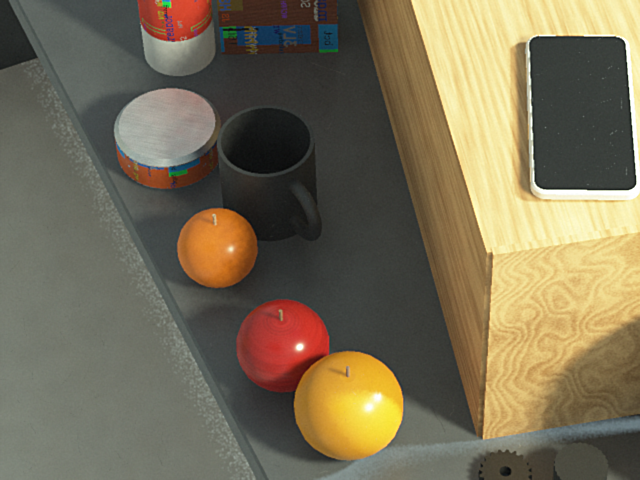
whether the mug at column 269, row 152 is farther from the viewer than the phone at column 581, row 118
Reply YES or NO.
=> YES
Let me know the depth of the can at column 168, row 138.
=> 1.63m
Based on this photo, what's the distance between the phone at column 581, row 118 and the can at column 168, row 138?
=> 0.38m
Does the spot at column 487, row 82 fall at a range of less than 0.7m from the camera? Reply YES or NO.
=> NO
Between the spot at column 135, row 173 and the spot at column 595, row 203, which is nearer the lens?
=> The spot at column 595, row 203
